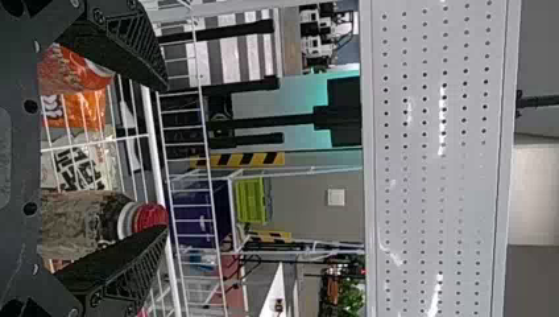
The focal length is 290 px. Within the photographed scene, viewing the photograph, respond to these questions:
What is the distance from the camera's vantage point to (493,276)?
1.341ft

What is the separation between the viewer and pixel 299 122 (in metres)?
1.336

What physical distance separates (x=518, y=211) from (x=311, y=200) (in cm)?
140.0

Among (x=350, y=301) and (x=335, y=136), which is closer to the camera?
(x=335, y=136)

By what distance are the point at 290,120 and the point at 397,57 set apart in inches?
38.26

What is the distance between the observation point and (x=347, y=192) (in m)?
2.096

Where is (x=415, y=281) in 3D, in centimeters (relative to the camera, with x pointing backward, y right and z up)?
(-43.0, 20.7, -18.9)

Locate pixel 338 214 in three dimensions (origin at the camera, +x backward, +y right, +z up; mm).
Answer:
(-2137, 438, -428)

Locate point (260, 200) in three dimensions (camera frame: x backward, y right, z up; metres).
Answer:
(-1.900, -0.128, -0.284)

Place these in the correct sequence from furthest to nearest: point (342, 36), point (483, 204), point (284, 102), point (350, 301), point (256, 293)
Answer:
point (342, 36)
point (350, 301)
point (284, 102)
point (256, 293)
point (483, 204)

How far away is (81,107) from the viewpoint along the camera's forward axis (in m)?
0.463

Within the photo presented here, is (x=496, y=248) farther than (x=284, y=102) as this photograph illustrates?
No

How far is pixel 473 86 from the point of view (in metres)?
0.370

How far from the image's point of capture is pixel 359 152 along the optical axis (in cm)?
205.4

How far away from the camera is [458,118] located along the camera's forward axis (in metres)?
0.381

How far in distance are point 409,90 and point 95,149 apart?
50.5 cm

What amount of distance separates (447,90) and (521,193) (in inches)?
82.11

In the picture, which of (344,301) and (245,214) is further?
(344,301)

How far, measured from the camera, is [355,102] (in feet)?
4.280

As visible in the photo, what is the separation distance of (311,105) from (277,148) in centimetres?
41.4

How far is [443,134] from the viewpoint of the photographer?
0.390m

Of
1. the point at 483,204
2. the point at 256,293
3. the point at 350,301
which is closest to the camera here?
the point at 483,204

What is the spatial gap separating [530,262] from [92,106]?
12.747 feet
